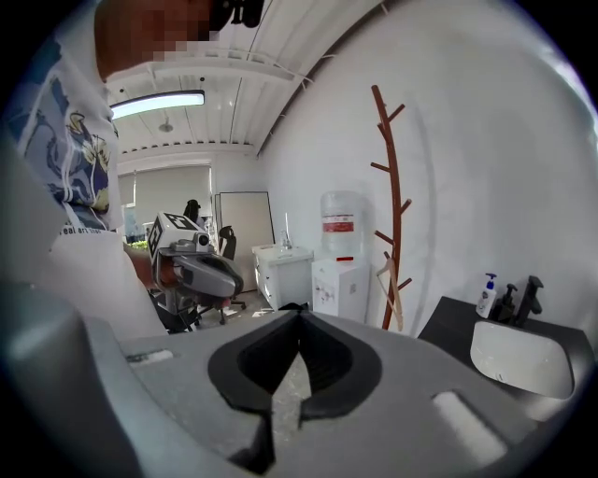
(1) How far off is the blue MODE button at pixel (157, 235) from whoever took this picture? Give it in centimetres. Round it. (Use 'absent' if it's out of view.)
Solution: absent
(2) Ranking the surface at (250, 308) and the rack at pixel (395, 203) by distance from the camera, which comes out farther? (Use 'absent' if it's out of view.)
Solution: the surface at (250, 308)
